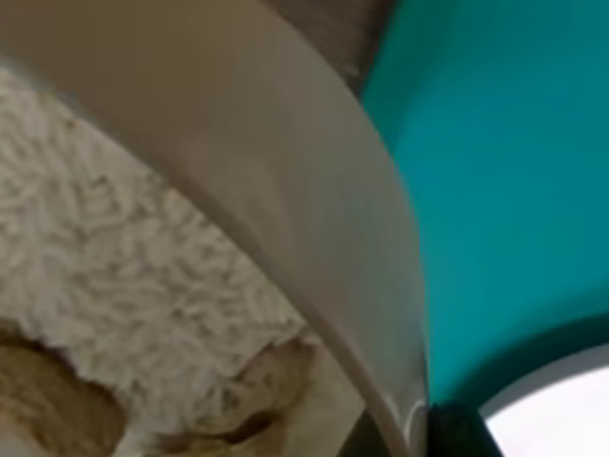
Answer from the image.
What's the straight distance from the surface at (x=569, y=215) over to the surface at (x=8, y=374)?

~16.1cm.

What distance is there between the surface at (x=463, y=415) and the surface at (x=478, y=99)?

~15.1cm.

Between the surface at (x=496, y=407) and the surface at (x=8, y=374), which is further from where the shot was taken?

The surface at (x=496, y=407).

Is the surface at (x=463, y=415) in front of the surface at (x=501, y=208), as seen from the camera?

Yes.

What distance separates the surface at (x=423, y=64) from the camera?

~22.1cm.

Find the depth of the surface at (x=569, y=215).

~23.8cm.

